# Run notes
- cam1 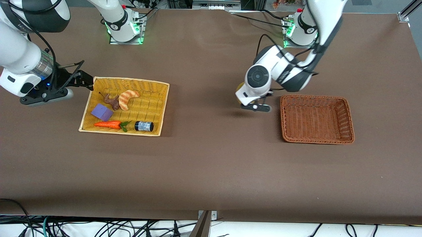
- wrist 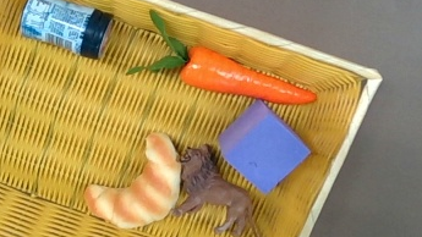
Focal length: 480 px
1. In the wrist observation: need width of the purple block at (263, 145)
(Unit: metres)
0.076 meters
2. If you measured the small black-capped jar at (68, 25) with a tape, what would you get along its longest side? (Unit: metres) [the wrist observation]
0.081 meters
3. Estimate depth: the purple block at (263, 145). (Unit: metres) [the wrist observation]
0.448 meters
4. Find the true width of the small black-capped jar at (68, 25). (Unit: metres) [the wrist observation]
0.043 meters
